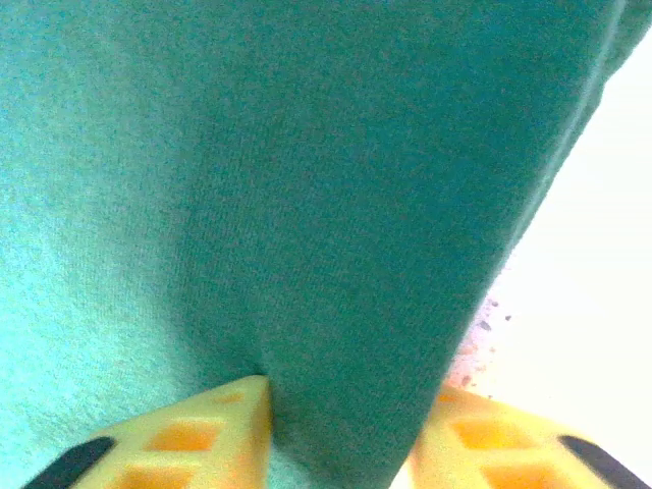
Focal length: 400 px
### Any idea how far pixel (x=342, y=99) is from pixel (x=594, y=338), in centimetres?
6.6 cm

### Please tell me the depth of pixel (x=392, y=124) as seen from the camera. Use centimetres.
6.9 cm

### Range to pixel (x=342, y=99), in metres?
0.071 m

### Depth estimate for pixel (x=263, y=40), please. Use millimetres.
71 mm

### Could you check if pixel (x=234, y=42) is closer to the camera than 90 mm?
yep

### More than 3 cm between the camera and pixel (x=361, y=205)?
yep

